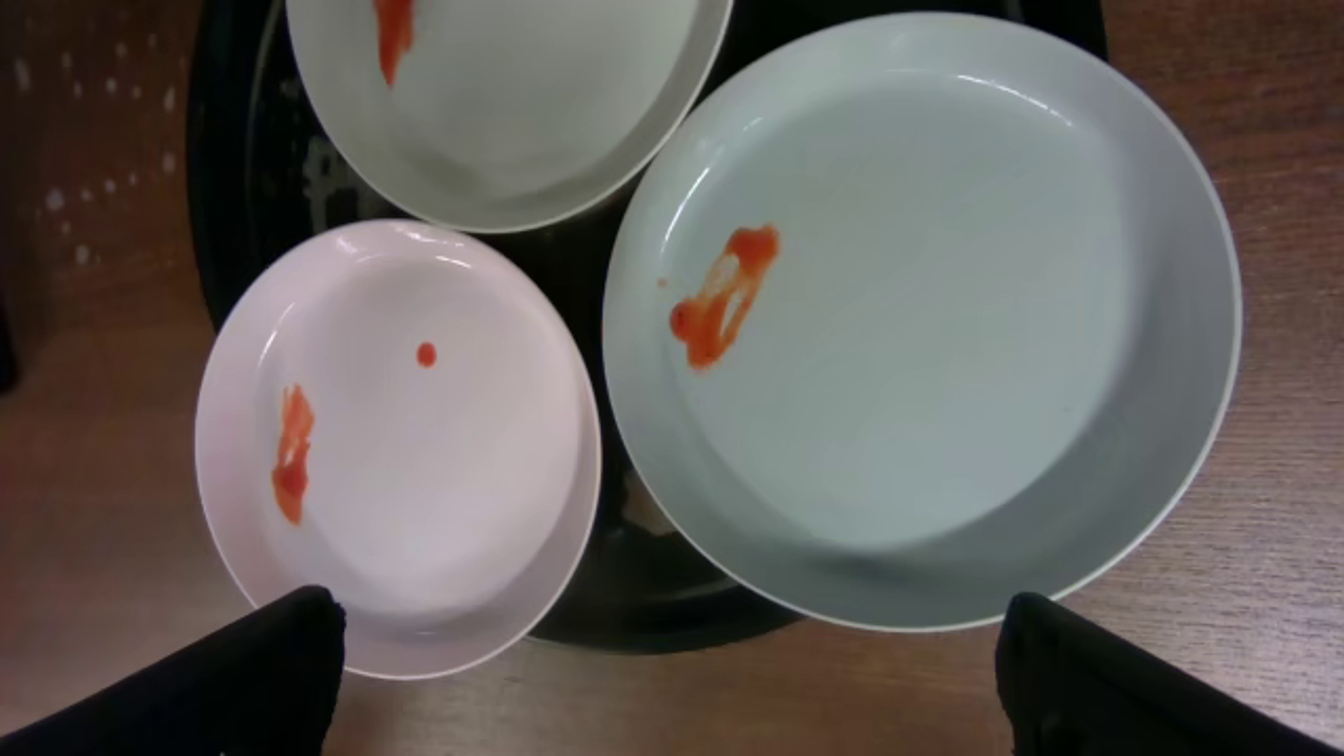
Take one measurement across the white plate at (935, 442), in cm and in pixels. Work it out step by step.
Actual size ≈ 18.7 cm
Edge pixels: (605, 322), (1240, 322)
Size in pixels = 1240 - 605 = 635 px
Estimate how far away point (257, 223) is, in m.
0.32
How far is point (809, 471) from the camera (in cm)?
24.6
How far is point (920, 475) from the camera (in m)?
0.23
